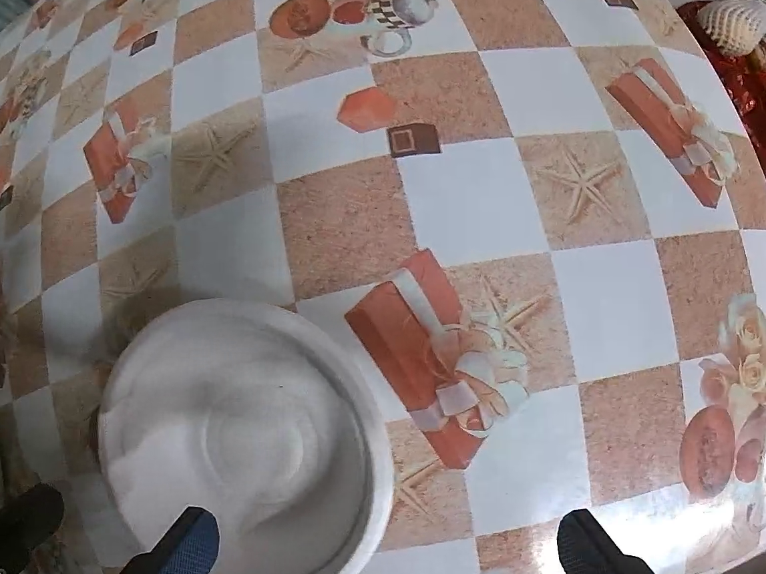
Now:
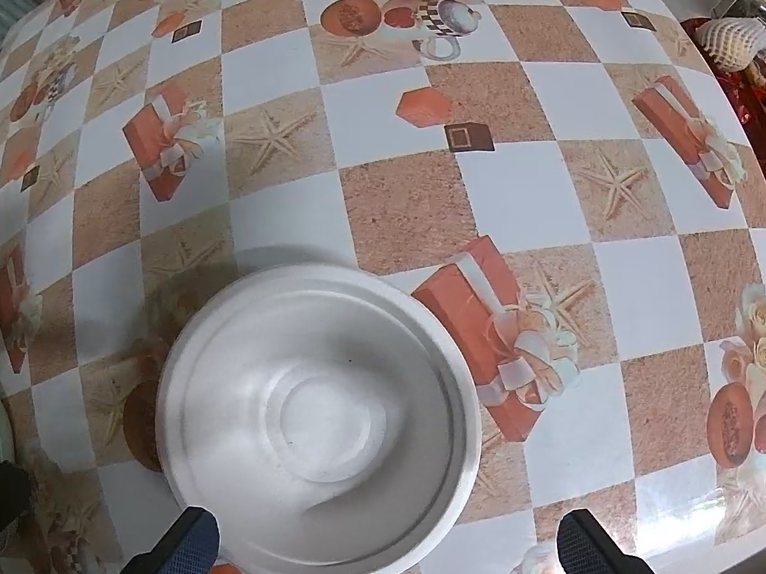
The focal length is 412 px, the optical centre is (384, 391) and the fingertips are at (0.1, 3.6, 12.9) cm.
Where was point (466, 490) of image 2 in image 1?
[380, 524]
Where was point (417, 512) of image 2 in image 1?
[337, 543]
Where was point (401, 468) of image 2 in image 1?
[328, 495]
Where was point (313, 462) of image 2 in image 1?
[252, 483]
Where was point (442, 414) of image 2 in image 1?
[358, 446]
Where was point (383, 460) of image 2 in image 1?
[316, 483]
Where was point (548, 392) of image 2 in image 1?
[492, 417]
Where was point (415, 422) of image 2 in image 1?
[342, 450]
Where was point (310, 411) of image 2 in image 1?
[247, 435]
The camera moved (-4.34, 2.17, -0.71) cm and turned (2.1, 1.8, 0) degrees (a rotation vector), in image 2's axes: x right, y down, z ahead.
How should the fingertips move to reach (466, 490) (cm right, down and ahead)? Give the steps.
In image 1: (380, 524)
Lens distortion: small
Without the rotation = (380, 524) rotated by (-2.1, -1.8, 0) degrees = (367, 541)
Disparity in x = 367 - 466 = -99 px
Pixels from centre = 367 - 384 = -17 px
Depth = (focal length * move right - pixels from centre * move ahead) / disparity = (412 * (-4.34) - (-17) * (-0.71)) / (-99) = (-1788.08 - 12.07) / (-99) = -1800.15 / (-99) = 18.2 cm
Right of the camera ≈ 3.8 cm
Down from the camera ≈ 4.6 cm
From the fingertips = (right, down, depth) - fingertips = (3.8, 4.6, 18.2) - (0.1, 3.6, 12.9) = (3.7, 1.0, 5.3) cm
Between the fingers? no
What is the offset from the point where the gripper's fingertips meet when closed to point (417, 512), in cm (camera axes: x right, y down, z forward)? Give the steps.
In image 1: (337, 543)
Lens distortion: small
Without the rotation = (337, 543) rotated by (-2.1, -1.8, 0) degrees = (323, 561)
Disparity in x = 323 - 417 = -94 px
Pixels from centre = 323 - 384 = -61 px
Depth = (focal length * move right - pixels from centre * move ahead) / disparity = (412 * (-4.34) - (-61) * (-0.71)) / (-94) = (-1788.08 - 43.31) / (-94) = -1831.39 / (-94) = 19.5 cm
Right of the camera ≈ 1.6 cm
Down from the camera ≈ 6.0 cm
From the fingertips = (right, down, depth) - fingertips = (1.6, 6.0, 19.5) - (0.1, 3.6, 12.9) = (1.5, 2.4, 6.6) cm
Between the fingers? no
